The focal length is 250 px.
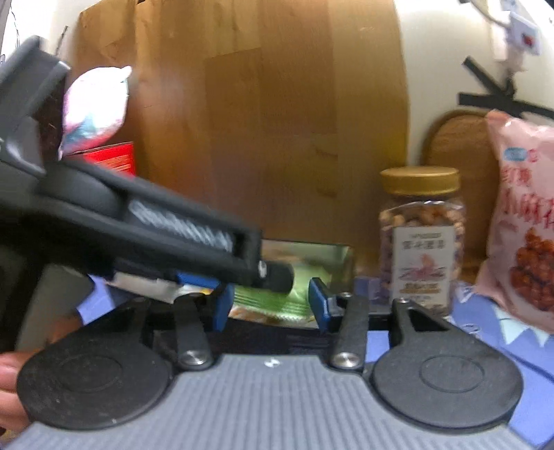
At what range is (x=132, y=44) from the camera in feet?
1.094

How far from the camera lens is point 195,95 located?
13.27 inches

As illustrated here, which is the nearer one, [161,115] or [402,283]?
[402,283]

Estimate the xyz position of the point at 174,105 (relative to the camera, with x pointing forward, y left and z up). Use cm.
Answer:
(35.5, 14.8, 18.1)

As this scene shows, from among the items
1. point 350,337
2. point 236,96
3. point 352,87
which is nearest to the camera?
point 350,337

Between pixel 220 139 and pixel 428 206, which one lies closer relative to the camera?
pixel 428 206

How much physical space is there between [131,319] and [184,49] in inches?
15.24

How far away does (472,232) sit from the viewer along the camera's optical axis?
0.871 feet

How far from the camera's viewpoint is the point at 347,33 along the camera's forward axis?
0.775 feet

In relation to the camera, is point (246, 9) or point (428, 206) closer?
point (428, 206)

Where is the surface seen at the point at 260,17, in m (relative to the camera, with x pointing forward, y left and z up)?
(0.258, 0.012, 0.265)

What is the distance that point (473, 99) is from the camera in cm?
22.4

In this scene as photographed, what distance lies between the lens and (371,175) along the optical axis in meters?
0.304

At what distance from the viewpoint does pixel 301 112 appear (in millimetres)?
299

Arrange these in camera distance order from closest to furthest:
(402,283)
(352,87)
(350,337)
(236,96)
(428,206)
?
(350,337) < (428,206) < (402,283) < (352,87) < (236,96)

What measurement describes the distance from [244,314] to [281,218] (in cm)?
23.0

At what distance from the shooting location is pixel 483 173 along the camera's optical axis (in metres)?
0.236

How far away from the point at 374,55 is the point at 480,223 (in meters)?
0.251

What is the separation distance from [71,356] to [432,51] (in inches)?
15.65

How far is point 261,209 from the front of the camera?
37.9cm

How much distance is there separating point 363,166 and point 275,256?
157 millimetres

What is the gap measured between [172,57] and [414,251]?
42.0 cm

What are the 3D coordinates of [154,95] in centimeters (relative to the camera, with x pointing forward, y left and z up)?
(36.0, 18.9, 20.9)
